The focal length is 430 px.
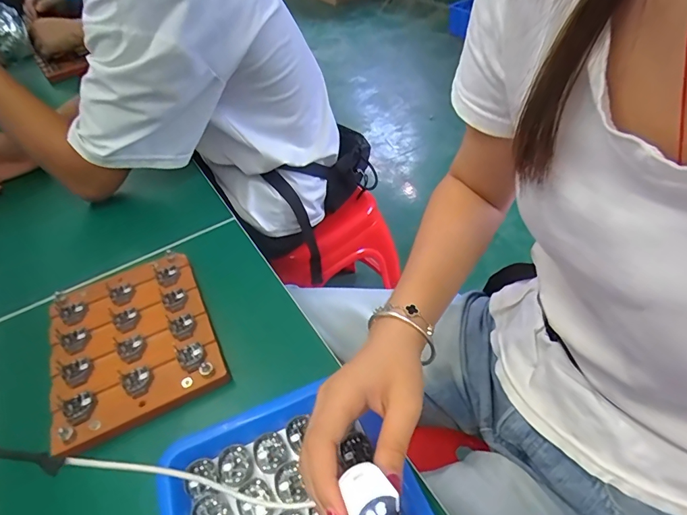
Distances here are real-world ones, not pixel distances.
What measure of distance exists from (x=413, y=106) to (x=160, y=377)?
6.626 ft

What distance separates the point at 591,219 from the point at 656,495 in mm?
245

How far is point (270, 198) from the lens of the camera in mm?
734

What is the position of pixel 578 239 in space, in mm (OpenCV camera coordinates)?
(132, -10, 242)

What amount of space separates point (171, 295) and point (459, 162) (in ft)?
1.071

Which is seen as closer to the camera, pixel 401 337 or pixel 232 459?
pixel 401 337

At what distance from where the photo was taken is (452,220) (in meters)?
0.391

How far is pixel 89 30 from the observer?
45.4 centimetres

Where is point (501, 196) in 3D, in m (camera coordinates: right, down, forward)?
(0.148, -0.057, 0.403)

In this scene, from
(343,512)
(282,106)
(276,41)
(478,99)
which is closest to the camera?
(343,512)

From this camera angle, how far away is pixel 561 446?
363mm

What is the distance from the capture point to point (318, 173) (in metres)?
0.767

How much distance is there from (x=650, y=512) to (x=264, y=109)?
0.626 m

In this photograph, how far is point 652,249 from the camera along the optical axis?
0.202 m

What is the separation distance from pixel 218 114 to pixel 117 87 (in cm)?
14.1

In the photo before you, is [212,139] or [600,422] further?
[212,139]

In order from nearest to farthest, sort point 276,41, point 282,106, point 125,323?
point 125,323 → point 276,41 → point 282,106

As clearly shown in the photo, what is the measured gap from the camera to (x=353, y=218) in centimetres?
89.8

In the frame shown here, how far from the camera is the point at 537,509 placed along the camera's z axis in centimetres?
37.0

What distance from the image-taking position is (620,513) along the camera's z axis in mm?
347

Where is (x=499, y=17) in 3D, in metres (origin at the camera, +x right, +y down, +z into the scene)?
(0.094, -0.145, 0.260)

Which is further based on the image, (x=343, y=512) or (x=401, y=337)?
(x=401, y=337)

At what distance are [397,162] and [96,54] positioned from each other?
1.436m
